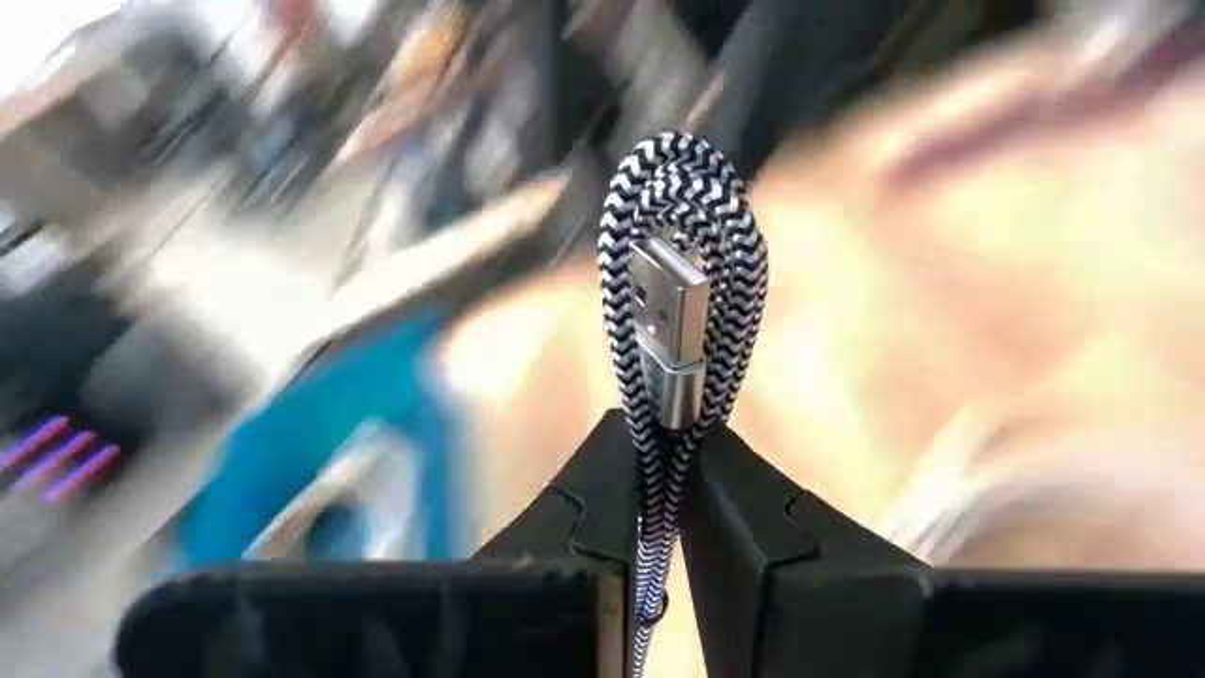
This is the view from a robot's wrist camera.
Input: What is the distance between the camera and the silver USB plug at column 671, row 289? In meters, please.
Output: 0.077 m.
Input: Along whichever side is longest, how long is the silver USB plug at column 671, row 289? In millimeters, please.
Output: 27 mm.
